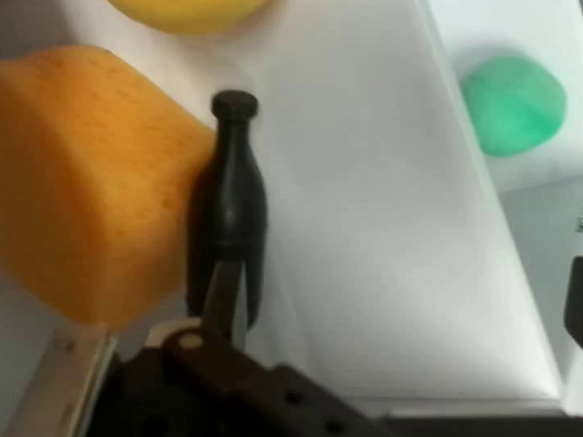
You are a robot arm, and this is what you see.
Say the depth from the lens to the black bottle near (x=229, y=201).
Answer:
Looks like 9.0 inches.
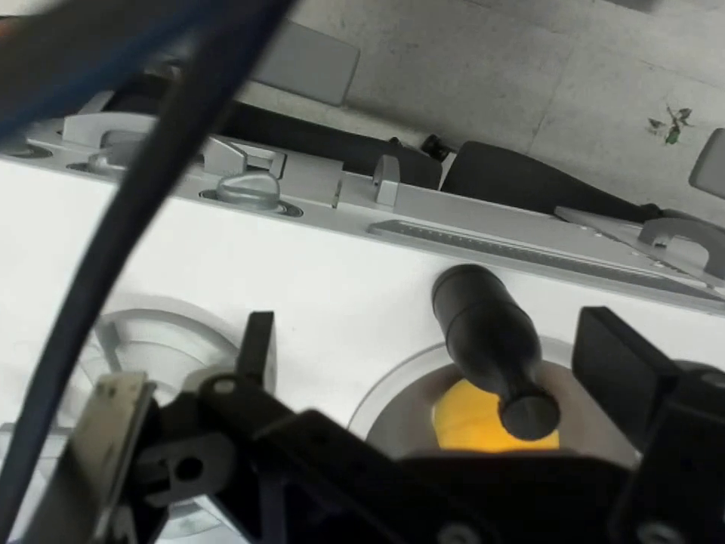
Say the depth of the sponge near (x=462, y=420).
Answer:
Looks like 11.4 inches.
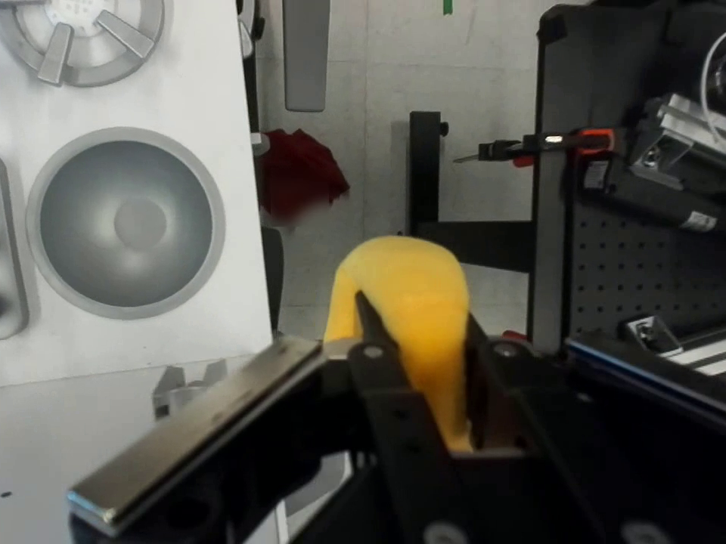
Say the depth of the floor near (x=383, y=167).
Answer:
Looks like 56.1 inches.
